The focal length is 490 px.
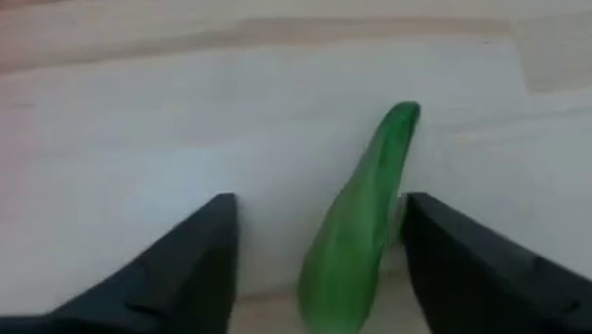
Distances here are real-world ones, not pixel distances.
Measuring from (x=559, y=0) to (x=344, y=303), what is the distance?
9.1 cm

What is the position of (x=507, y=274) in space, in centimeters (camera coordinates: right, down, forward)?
(3.0, 1.5, 7.1)

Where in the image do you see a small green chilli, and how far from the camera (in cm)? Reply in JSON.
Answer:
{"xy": [359, 229], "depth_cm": 10.4}

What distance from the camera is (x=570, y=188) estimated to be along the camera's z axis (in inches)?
4.50

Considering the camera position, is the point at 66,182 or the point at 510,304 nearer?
the point at 510,304

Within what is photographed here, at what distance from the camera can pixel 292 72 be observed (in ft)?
0.393

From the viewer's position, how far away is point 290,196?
115 millimetres

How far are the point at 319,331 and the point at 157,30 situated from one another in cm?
8.1

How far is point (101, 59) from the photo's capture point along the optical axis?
0.396ft

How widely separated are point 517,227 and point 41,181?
0.112 metres

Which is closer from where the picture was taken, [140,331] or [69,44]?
[140,331]

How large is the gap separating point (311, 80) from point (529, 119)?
5.2cm

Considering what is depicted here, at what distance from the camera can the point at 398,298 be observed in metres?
0.112

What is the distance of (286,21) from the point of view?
122 millimetres

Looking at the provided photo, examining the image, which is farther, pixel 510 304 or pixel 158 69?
pixel 158 69

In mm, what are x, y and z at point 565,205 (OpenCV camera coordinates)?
(61, 8, 114)

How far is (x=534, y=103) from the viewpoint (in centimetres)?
11.8

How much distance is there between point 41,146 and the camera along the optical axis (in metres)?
0.117
